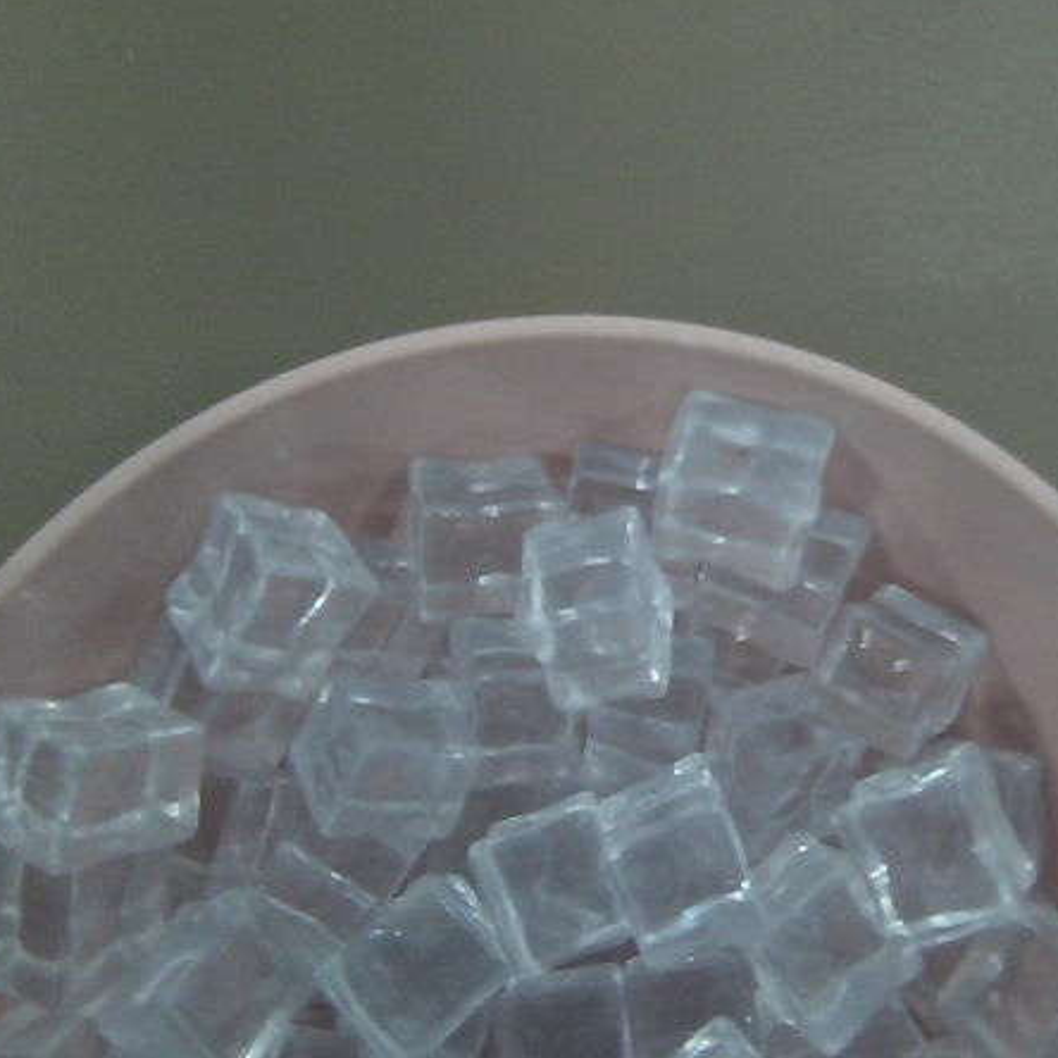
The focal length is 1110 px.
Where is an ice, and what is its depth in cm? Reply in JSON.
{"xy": [596, 606], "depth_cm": 17.7}
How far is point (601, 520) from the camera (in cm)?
17.8
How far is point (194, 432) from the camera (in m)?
0.16
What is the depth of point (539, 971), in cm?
17.8
